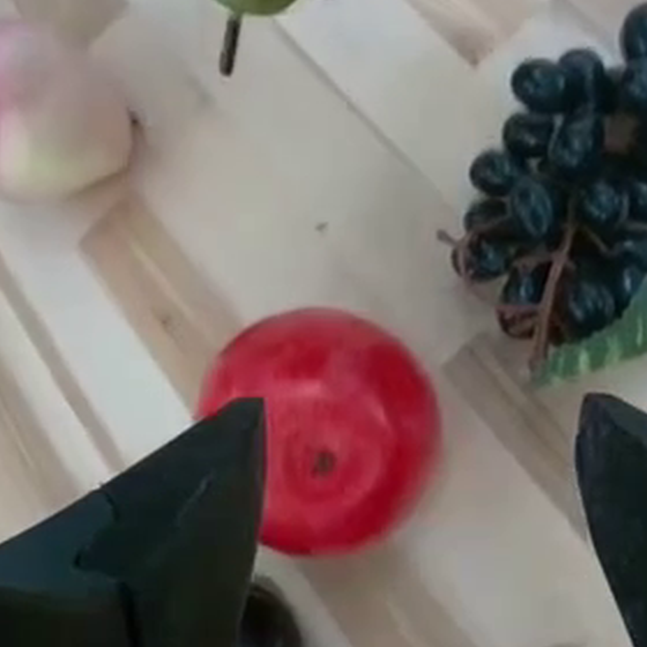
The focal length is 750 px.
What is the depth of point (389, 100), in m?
0.304
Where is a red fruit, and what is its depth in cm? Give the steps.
Position in the image: (338, 380)
Opposite edges: (275, 317), (381, 535)
Size in pixels = sqrt((381 - 275)**2 + (535 - 317)**2) = 242 px
Actual size ~ 7.5 cm
Depth = focal length * actual size / size in pixels = 750 * 7.5 / 242 = 23.2 cm
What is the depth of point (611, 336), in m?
0.217
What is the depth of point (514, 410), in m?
0.270
